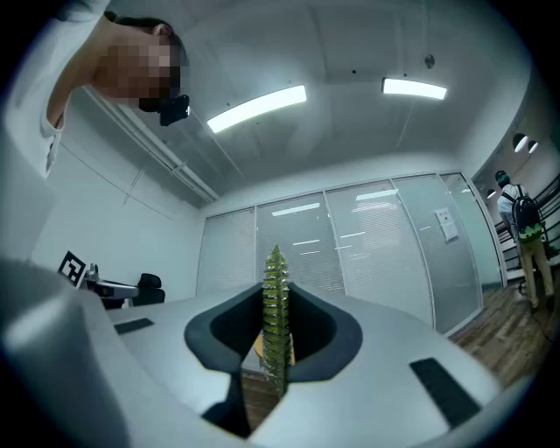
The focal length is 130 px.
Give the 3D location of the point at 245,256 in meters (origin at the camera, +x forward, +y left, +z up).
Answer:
(1.826, 0.487, -0.542)

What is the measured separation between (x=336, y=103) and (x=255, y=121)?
4.755ft

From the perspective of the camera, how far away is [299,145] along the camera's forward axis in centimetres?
247.1

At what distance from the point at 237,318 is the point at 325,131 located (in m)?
2.896

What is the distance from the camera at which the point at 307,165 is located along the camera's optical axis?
219.4 centimetres

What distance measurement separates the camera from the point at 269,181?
7.479 feet

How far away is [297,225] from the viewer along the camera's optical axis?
5.901 ft

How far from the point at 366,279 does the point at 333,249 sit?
0.519 meters

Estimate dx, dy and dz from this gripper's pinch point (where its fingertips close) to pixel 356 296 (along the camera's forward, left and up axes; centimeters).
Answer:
(112.3, -86.8, -80.8)

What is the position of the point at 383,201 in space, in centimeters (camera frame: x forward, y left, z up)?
(156.7, -146.5, 24.5)

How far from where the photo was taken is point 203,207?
2.521 meters

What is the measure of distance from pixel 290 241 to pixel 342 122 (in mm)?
2353

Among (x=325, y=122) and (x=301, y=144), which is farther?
(x=301, y=144)

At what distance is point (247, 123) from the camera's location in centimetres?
199.9

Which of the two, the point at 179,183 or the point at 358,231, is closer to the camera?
the point at 358,231

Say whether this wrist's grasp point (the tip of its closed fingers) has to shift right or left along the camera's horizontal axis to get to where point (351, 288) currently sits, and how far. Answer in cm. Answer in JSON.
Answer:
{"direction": "right", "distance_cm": 81.9}

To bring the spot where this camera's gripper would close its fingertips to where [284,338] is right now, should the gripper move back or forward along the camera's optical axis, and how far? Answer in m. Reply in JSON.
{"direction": "back", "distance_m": 0.029}

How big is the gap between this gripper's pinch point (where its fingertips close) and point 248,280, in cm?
179.3

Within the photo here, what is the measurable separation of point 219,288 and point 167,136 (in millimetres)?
2797

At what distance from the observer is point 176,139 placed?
6.116 ft

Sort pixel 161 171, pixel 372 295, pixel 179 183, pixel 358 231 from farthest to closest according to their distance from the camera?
pixel 179 183
pixel 161 171
pixel 358 231
pixel 372 295

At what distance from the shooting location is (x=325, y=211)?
176.9 centimetres

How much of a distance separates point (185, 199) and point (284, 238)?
209.7 cm

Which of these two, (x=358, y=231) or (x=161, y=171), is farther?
(x=161, y=171)

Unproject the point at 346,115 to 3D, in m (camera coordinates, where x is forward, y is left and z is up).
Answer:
(1.865, -1.201, 1.878)

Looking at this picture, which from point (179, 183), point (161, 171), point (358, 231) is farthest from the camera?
point (179, 183)

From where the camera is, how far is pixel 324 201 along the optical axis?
1.832m
